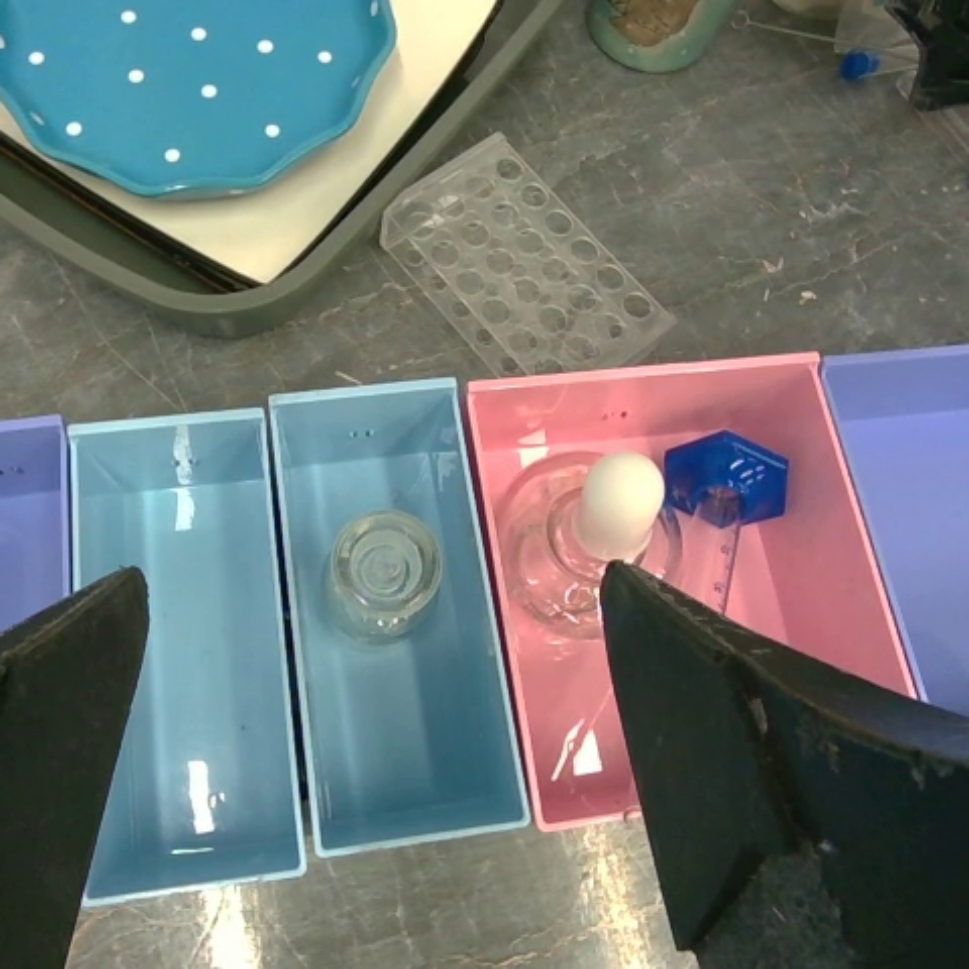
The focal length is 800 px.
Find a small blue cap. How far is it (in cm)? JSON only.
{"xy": [723, 459], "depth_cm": 34.0}
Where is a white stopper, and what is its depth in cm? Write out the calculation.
Pixel: (620, 503)
Endpoints: (582, 497), (657, 514)
Size in the image = √((657 - 582)² + (514 - 497)²) = 77 px
Physical size ≈ 2.5 cm
Depth = focal length × physical size / size in the image = 800 × 2.5 / 77 = 26.0 cm
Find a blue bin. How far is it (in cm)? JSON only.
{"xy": [408, 731], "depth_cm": 34.2}
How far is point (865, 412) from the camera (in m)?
0.39
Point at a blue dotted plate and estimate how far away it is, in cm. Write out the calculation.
Pixel: (162, 95)
Endpoints: (1, 97), (364, 97)
Size in the image = 364 - 1 = 363 px
Physical size ≈ 16.4 cm
Depth = focal length × physical size / size in the image = 800 × 16.4 / 363 = 36.1 cm
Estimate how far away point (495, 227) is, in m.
0.39
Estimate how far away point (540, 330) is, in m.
0.37
